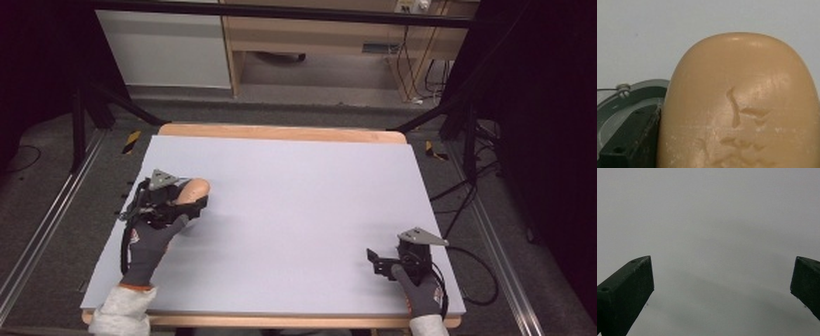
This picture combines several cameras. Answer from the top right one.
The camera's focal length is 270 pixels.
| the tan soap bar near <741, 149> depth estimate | 7.6 centimeters |
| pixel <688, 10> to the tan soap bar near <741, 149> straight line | 27.6 centimeters |
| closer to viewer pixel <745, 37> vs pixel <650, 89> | Pixel <745, 37> |
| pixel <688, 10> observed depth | 32.9 centimeters |
